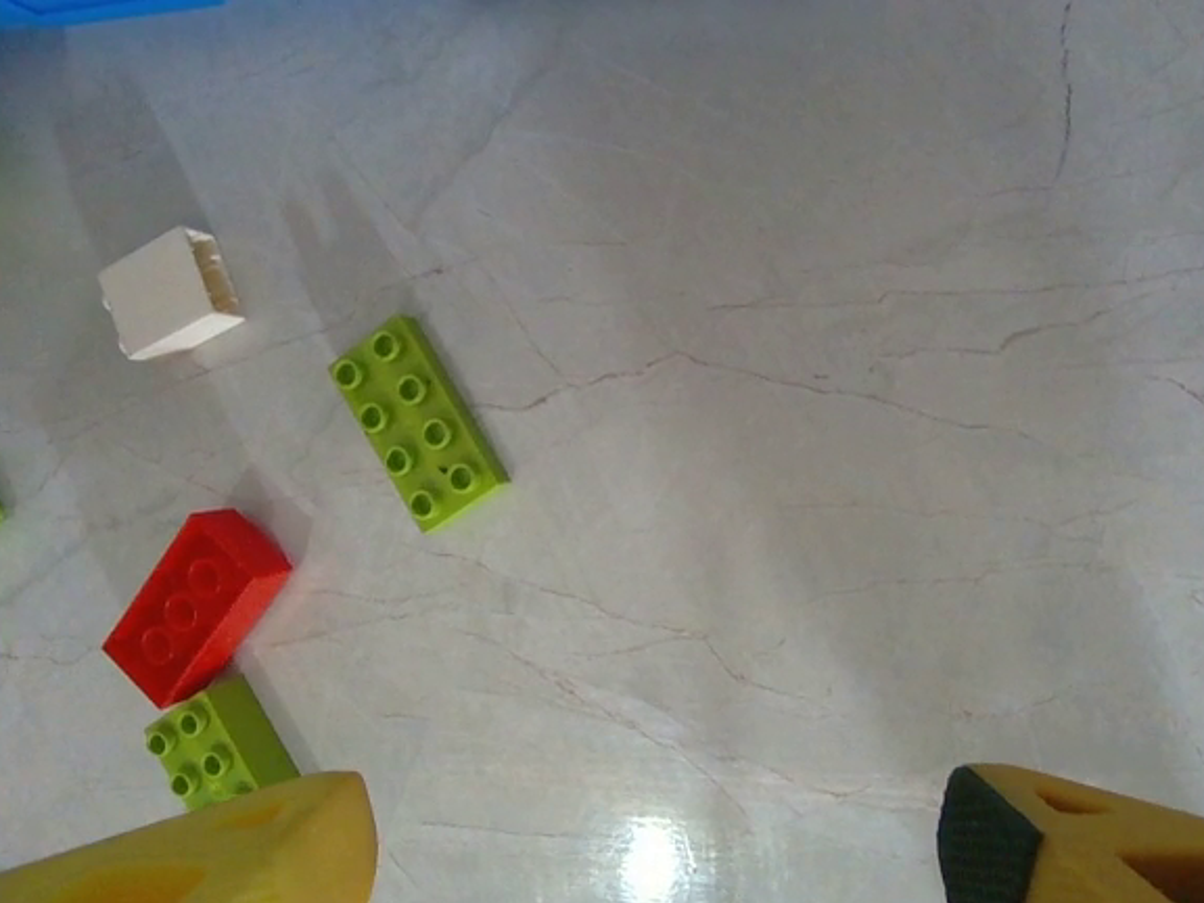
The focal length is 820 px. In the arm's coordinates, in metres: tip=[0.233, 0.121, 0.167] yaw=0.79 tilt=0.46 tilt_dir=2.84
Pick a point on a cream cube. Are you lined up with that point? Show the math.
Cream cube: at (168, 293)
Where the gripper would land: (774, 595)
Error right in the picture: about -0.196 m
Error up in the picture: about 0.100 m
Picture right, in the arm's axes = (cos(yaw), sin(yaw)) = (cos(0.79), sin(0.79)) = (0.704, 0.710)
Picture up, in the arm's axes = (-sin(yaw), cos(yaw)) = (-0.710, 0.704)
Move = error right * picture right + error up * picture up = -0.196 * (0.704, 0.710) + 0.100 * (-0.710, 0.704) = (-0.209, -0.069) m
Target = tip + move = (0.233, 0.121) + (-0.209, -0.069) = (0.024, 0.052) m
Distance to move = sqrt((-0.209)^2 + (-0.069)^2) = 0.220 m
Lined up (within 0.02 m)? 0.220 >= 0.02, so no
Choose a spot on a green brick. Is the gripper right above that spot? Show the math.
Green brick: at (437, 458)
Where the gripper would land: (774, 595)
Error right in the picture: about -0.103 m
Error up in the picture: about 0.043 m
Picture right, in the arm's axes = (cos(yaw), sin(yaw)) = (cos(0.79), sin(0.79)) = (0.704, 0.710)
Picture up, in the arm's axes = (-sin(yaw), cos(yaw)) = (-0.710, 0.704)
Move = error right * picture right + error up * picture up = -0.103 * (0.704, 0.710) + 0.043 * (-0.710, 0.704) = (-0.103, -0.043) m
Target = tip + move = (0.233, 0.121) + (-0.103, -0.043) = (0.130, 0.078) m
Distance to move = sqrt((-0.103)^2 + (-0.043)^2) = 0.112 m
Lined up (within 0.02 m)? 0.112 >= 0.02, so no
